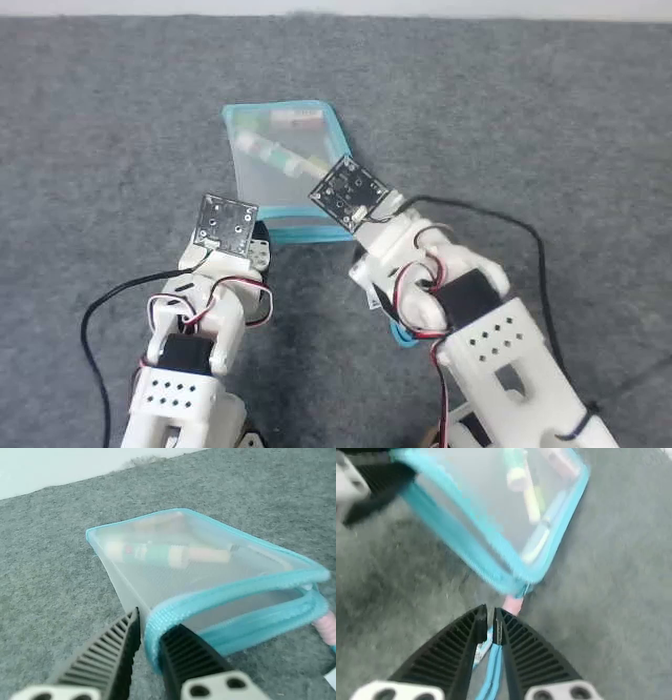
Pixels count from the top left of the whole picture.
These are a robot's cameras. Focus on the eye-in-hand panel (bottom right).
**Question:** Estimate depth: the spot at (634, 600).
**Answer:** 27.6cm

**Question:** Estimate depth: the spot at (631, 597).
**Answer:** 27.6cm

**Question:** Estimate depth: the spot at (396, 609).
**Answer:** 21.5cm

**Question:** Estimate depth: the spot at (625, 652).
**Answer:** 25.5cm

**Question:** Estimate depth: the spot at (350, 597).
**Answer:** 20.9cm

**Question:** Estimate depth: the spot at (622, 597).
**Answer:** 27.3cm

